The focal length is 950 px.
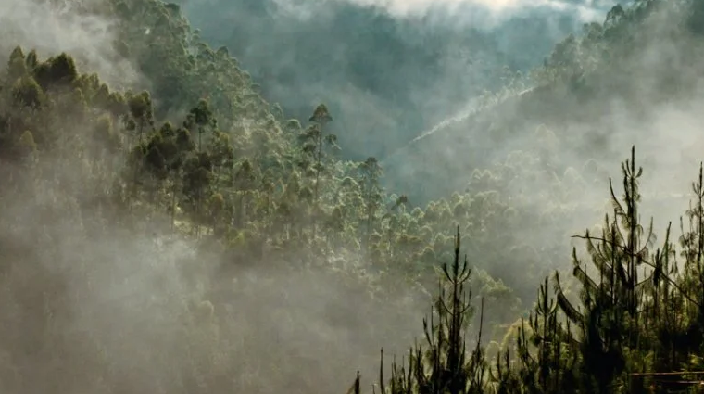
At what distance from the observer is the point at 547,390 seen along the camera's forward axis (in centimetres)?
717

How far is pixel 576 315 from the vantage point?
8111 mm

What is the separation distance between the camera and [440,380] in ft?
19.3

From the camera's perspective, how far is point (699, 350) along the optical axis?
6800 millimetres

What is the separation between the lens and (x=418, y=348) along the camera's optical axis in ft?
24.1

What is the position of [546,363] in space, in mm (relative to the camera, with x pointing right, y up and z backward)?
(1536, -1306, -7501)

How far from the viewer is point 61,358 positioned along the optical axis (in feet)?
270

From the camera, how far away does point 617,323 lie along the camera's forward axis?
25.7 feet

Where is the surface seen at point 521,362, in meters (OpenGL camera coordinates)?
(1.60, -1.55, -8.99)

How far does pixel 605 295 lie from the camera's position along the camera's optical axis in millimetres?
8184

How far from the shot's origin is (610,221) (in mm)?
9320
